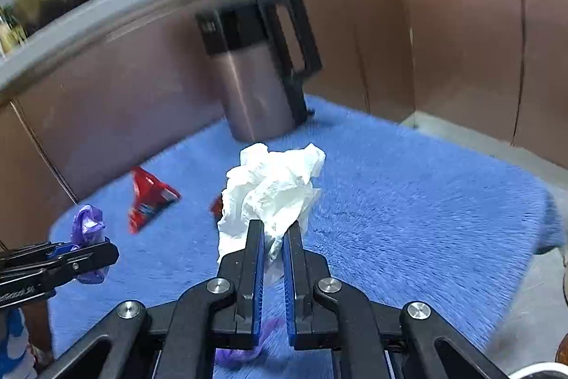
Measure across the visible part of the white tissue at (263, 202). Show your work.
Actual size ≈ 4.2 cm
Edge pixels: (222, 197), (310, 208)
Size in pixels = √((310 − 222)² + (208 − 197)²) = 89 px
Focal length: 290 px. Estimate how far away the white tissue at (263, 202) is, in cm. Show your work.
Depth = focal length × actual size ÷ size in pixels = 290 × 4.2 ÷ 89 = 13.7 cm
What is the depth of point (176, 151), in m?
0.559
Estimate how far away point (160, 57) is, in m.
0.530
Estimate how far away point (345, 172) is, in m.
0.370
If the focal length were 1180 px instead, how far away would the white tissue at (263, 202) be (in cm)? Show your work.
Depth = focal length × actual size ÷ size in pixels = 1180 × 4.2 ÷ 89 = 55.7 cm
